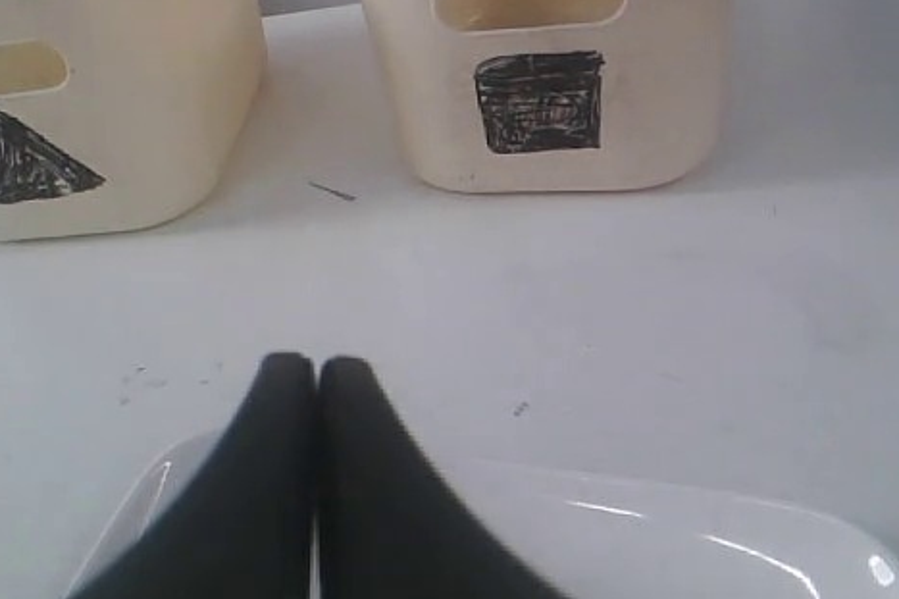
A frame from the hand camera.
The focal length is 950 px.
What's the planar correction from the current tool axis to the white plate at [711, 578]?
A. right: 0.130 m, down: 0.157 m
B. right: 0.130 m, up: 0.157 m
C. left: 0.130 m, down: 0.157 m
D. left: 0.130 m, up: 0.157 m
A. right: 0.130 m, down: 0.157 m
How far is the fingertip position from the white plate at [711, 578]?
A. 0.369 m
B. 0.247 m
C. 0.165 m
B. 0.247 m
